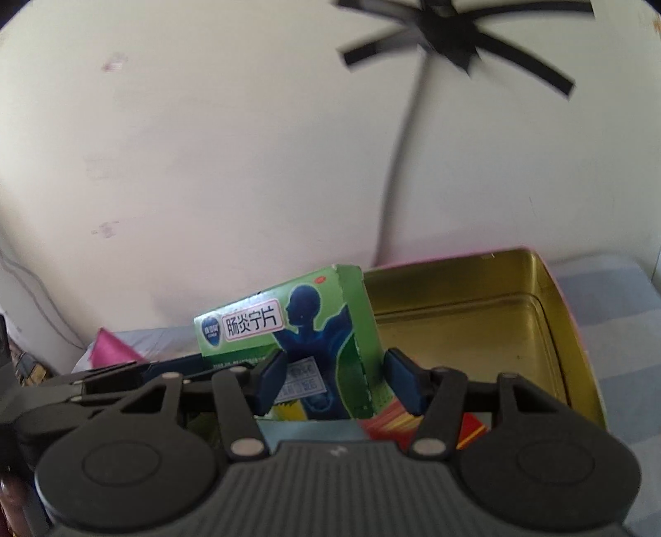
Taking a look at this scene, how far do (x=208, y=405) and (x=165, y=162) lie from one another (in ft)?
0.972

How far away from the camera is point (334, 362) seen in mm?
124

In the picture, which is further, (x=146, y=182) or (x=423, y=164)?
(x=146, y=182)

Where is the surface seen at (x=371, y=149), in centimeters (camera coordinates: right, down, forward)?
(2.7, -11.6, 23.4)

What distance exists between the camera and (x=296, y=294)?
5.13 inches

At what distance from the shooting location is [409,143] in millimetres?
223

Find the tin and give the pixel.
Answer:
(475, 322)

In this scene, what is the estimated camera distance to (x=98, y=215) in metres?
0.342

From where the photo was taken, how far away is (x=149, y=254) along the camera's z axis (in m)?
0.371

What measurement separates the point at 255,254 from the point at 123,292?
12.49 inches

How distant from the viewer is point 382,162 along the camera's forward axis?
0.240m

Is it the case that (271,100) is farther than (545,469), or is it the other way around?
(271,100)

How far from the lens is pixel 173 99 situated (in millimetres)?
224

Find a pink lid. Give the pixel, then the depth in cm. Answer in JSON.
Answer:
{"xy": [110, 345], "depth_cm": 34.7}

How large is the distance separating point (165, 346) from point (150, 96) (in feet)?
1.169

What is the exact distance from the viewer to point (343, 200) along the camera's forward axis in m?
0.271

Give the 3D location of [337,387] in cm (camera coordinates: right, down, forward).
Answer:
(-0.1, 4.1, 12.4)

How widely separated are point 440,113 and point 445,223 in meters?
0.100

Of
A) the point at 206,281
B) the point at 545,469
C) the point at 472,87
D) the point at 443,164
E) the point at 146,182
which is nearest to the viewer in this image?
the point at 545,469
